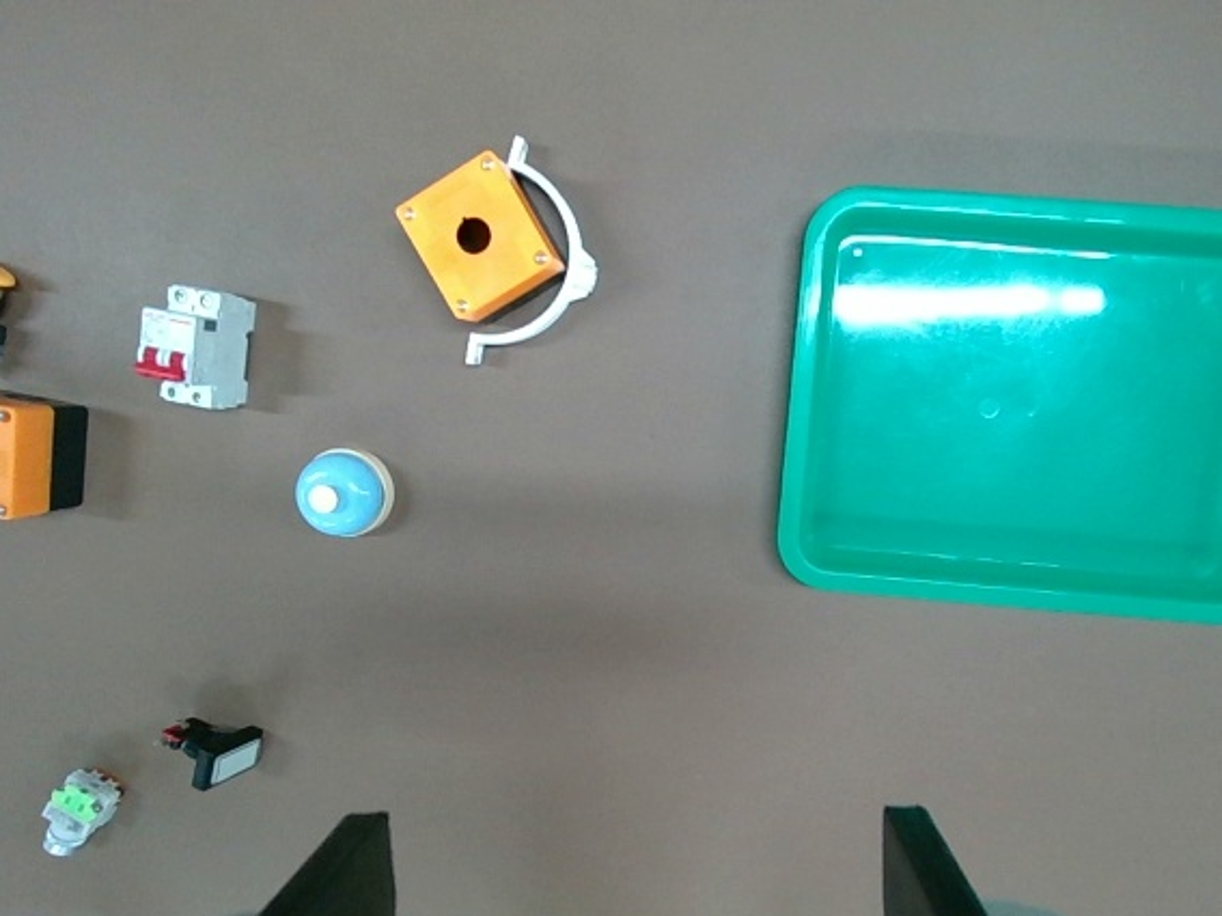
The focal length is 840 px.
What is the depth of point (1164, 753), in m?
0.60
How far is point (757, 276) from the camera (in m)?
0.56
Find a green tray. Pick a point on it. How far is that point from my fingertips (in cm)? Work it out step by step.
Where the fingertips would meet: pixel (637, 824), depth ≈ 16.4 cm
Green tray: pixel (1048, 408), depth ≈ 56.1 cm
Ahead = object depth - fingertip depth = 56.1 - 16.4 = 39.7 cm
Right of the fingertips ≈ 25.1 cm
Down from the fingertips ≈ -13.6 cm
Distance = √(ahead² + right² + down²) = √(39.7² + 25.1² + (-13.6)²) = 48.9 cm
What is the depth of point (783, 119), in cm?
54.1
